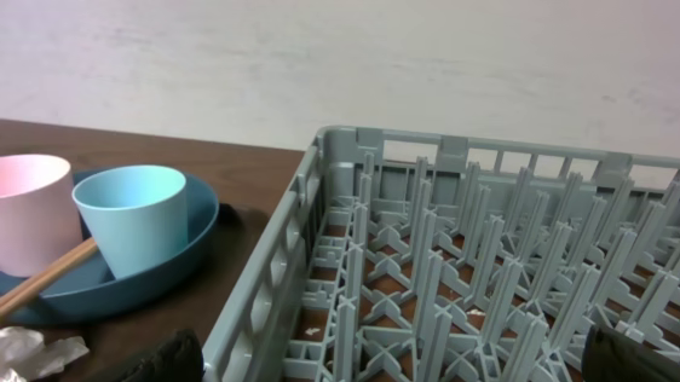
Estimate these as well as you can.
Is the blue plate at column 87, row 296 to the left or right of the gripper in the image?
left
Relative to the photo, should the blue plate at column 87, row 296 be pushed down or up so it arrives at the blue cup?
up
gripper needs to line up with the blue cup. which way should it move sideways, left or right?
left
